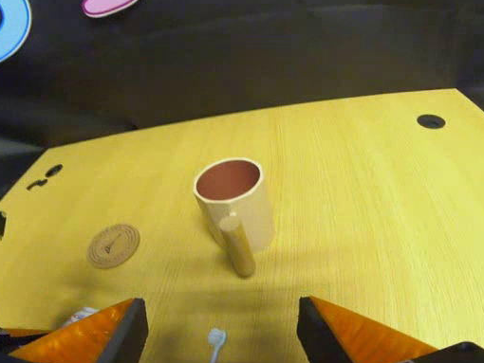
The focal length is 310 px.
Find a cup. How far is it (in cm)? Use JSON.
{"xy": [230, 183], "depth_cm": 36.1}
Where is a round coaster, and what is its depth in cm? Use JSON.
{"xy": [116, 242], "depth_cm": 42.5}
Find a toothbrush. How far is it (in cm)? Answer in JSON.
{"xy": [217, 335], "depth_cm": 26.4}
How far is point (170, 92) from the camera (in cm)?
60.9
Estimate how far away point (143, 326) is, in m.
0.138
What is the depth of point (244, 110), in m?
0.635
